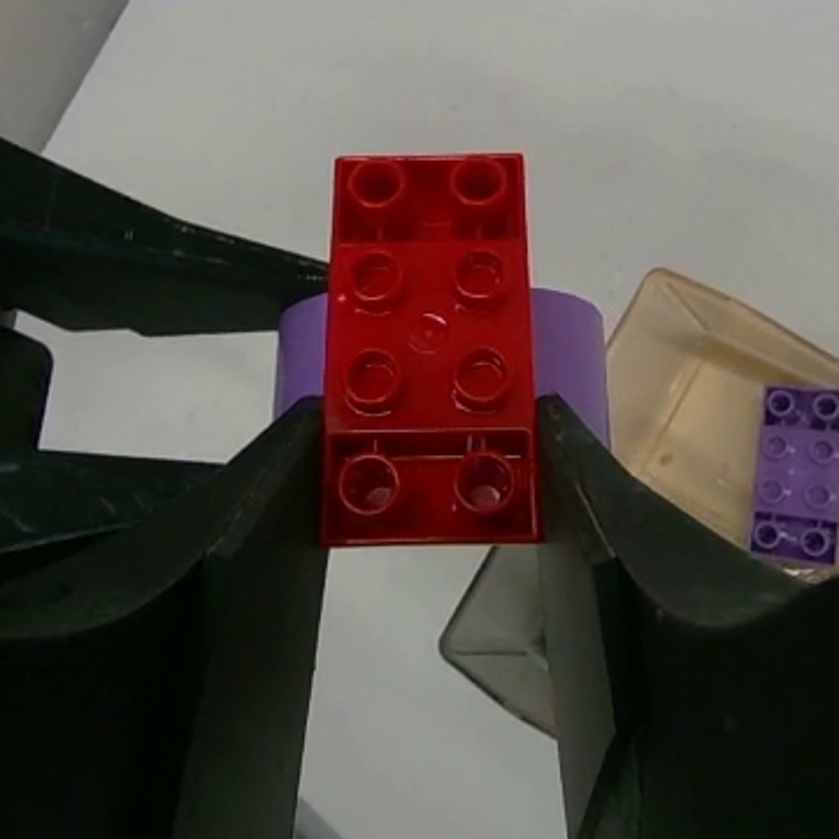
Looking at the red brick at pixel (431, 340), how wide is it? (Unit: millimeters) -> 31 millimeters.
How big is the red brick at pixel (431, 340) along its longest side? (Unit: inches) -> 2 inches.
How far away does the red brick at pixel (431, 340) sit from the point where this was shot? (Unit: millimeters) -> 136 millimeters.
